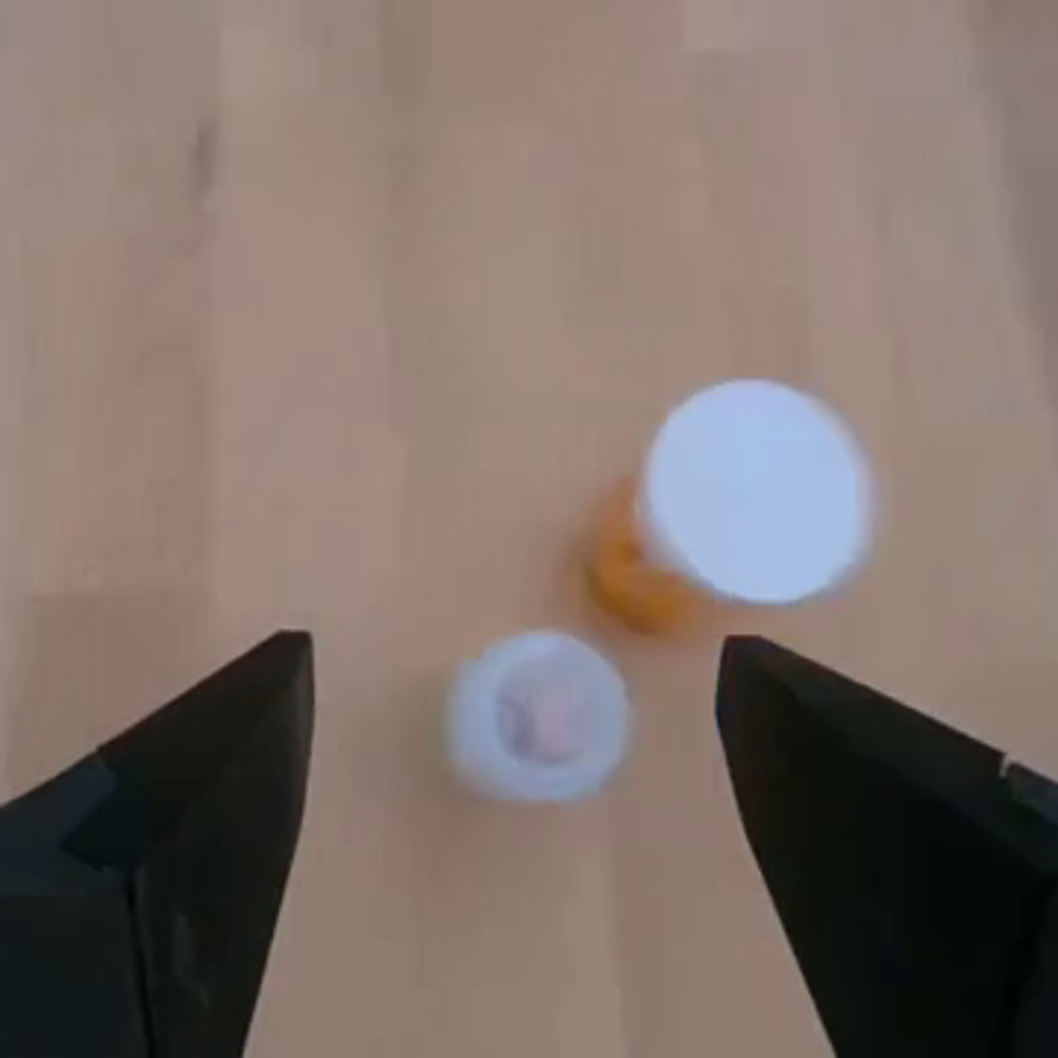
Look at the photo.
(1) Any idea how wide the white cap located at 756,504 is? Use centimetres.
Solution: 5 centimeters
